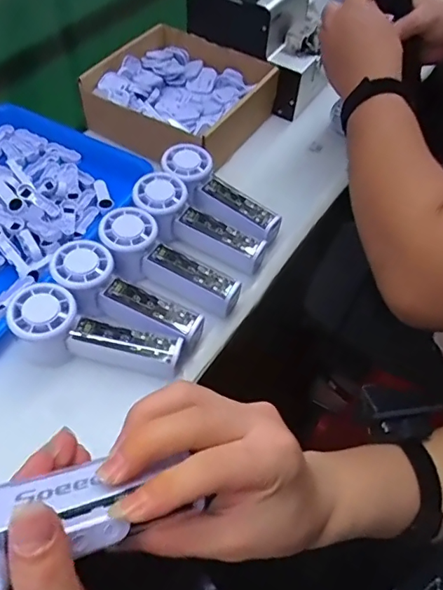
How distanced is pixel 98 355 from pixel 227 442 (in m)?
0.223

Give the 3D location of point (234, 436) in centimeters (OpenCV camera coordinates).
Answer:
(0.7, 7.4, 25.8)

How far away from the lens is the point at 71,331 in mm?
429

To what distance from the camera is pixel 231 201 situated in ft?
1.807

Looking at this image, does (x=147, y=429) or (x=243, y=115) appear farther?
(x=243, y=115)

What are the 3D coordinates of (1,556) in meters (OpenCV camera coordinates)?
(-0.087, 0.104, 0.197)

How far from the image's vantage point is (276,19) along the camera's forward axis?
64.2cm

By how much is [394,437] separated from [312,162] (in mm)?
493

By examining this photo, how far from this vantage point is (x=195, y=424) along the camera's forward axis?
254 millimetres

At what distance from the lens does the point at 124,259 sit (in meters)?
0.492

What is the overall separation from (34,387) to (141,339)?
112 mm

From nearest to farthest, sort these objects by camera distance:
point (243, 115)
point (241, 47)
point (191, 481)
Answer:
point (191, 481), point (241, 47), point (243, 115)

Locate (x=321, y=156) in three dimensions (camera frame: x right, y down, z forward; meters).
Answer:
(0.149, -0.207, 0.730)

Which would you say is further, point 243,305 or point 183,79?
point 183,79

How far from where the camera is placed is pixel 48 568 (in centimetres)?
19.8

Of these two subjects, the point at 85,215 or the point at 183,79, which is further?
the point at 183,79

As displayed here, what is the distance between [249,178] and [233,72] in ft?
0.590

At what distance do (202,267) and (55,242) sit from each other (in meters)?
0.160

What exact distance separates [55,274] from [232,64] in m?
0.427

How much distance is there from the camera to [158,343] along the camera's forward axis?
1.439ft

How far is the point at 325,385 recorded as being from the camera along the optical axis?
1010 millimetres

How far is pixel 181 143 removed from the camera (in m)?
0.569

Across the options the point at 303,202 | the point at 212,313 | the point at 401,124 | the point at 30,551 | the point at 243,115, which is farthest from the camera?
the point at 303,202
